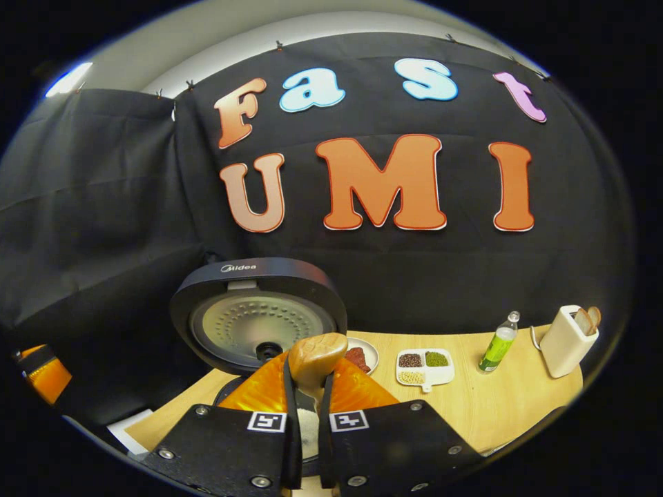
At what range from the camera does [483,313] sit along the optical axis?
2.016 ft

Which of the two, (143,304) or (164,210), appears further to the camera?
(164,210)

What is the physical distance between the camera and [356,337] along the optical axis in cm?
68.7

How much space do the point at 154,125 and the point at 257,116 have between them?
0.592 m

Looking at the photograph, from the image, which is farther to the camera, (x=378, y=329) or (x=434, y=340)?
(x=378, y=329)

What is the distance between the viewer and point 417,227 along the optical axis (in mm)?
624

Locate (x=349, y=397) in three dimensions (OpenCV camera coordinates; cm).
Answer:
(1.1, 7.9, 8.1)

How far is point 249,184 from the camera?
76.0 cm

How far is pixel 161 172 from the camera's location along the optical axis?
723mm

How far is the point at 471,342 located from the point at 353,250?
1.785 feet

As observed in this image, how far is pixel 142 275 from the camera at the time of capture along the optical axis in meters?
0.603

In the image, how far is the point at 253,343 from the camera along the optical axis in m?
0.283

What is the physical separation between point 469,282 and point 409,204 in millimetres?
351

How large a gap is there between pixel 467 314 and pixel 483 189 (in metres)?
0.470

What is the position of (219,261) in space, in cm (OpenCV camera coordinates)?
(-54.2, 6.9, 96.3)

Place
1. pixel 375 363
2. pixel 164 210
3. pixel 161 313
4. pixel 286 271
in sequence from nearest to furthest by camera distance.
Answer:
pixel 286 271 < pixel 375 363 < pixel 161 313 < pixel 164 210

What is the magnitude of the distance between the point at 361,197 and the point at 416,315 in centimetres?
48.5

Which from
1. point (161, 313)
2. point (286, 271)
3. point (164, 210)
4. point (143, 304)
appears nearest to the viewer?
point (286, 271)

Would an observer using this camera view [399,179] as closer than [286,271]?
No

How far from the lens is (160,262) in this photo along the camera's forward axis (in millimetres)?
695

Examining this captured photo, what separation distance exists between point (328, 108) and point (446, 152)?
0.407 m

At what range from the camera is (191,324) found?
0.231m

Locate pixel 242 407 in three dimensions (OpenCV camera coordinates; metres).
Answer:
(-0.036, 0.078, 0.064)
